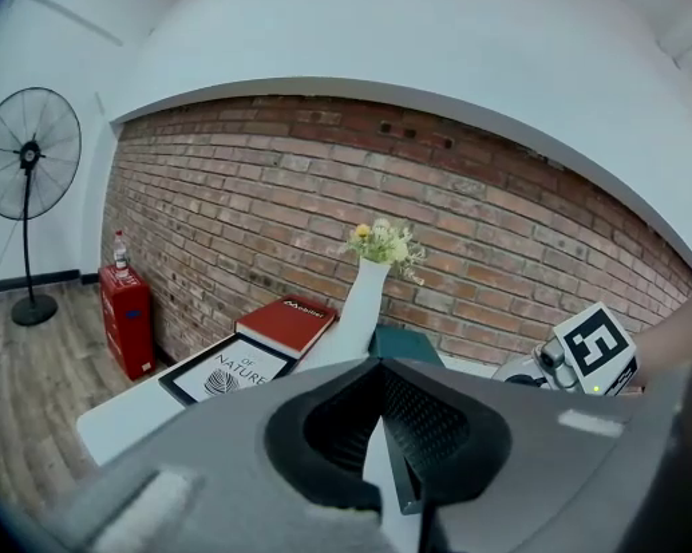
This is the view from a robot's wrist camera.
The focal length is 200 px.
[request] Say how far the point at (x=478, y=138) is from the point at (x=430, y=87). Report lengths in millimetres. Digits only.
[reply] 225
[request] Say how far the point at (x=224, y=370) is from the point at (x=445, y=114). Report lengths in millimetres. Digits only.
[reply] 783
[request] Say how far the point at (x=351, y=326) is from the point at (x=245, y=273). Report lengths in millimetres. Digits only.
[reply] 470
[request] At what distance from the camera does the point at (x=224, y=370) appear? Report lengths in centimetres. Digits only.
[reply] 32.3
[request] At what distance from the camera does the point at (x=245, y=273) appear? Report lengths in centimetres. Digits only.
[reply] 72.5
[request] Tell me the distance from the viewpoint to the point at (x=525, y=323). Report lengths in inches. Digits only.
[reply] 19.1
